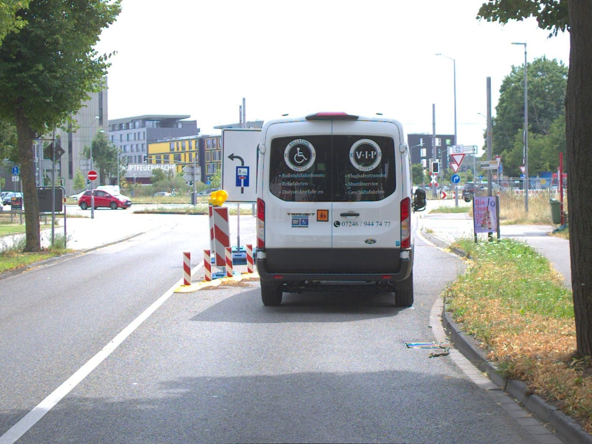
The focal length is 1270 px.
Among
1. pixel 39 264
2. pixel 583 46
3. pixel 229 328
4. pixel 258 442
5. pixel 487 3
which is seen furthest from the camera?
pixel 39 264

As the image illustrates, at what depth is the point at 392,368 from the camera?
11.1 m

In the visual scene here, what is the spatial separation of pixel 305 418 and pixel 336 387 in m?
1.39

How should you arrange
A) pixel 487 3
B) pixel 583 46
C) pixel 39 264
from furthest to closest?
pixel 39 264, pixel 487 3, pixel 583 46

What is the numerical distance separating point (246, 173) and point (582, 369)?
18.5 meters

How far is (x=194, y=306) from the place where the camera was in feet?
55.1

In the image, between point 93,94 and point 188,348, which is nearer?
point 188,348

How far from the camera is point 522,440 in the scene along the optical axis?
25.8 feet

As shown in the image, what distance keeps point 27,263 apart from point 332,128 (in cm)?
1287

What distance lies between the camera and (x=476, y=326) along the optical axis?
43.1 ft

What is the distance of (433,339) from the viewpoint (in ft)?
43.8

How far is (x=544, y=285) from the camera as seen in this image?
17895mm

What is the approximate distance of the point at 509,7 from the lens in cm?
1137

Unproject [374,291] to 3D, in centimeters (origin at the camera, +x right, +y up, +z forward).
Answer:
(101, -89, 1632)

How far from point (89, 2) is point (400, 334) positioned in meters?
19.9

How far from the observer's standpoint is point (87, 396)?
9.31 metres

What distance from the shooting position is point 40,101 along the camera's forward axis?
3022 centimetres

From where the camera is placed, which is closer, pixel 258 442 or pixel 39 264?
pixel 258 442

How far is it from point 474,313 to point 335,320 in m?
1.92

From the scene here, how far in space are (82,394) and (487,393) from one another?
3.05m

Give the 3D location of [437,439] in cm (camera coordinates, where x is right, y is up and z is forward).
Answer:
(88, -134, 786)

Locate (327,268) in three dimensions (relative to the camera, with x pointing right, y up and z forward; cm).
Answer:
(38, -55, 1524)

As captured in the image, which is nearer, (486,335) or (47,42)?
(486,335)
